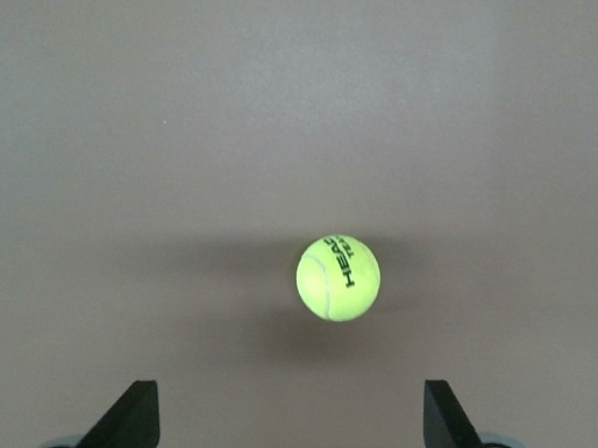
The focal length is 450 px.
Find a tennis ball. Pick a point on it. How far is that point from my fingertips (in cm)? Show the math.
Where the fingertips would meet: at (292, 389), depth ~ 16.4 cm
Tennis ball: at (336, 269), depth ~ 32.8 cm
Ahead = object depth - fingertip depth = 32.8 - 16.4 = 16.4 cm
Right of the fingertips ~ 2.2 cm
Down from the fingertips ~ -2.6 cm
Total distance = sqrt(ahead**2 + right**2 + down**2) = sqrt(16.4**2 + 2.2**2 + (-2.6)**2) = 16.7 cm
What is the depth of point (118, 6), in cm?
35.3
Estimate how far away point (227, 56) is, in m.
0.360
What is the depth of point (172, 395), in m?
0.397
